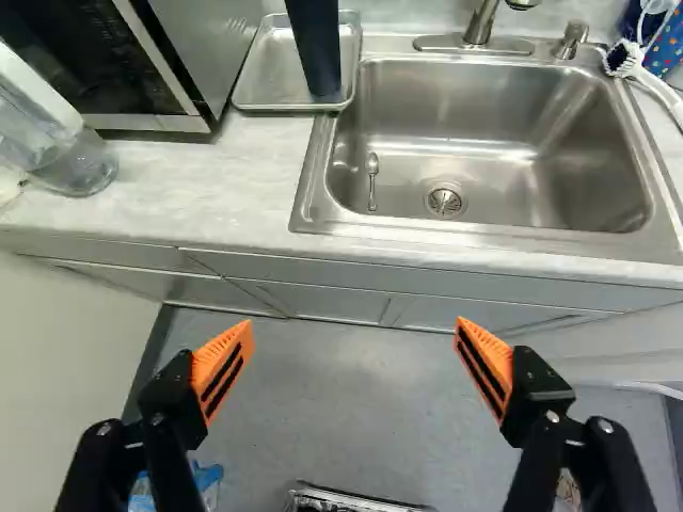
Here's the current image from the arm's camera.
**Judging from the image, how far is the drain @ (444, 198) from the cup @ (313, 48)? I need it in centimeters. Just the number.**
41.6

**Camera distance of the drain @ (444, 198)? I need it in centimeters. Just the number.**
64.0

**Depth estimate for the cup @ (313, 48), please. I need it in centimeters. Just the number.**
41.5

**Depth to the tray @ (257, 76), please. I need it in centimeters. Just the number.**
52.0

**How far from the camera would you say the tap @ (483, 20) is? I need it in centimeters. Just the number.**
48.6

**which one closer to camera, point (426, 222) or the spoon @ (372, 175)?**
point (426, 222)

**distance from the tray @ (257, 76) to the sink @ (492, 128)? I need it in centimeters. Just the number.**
55.6

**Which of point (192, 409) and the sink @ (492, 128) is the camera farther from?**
sink @ (492, 128)

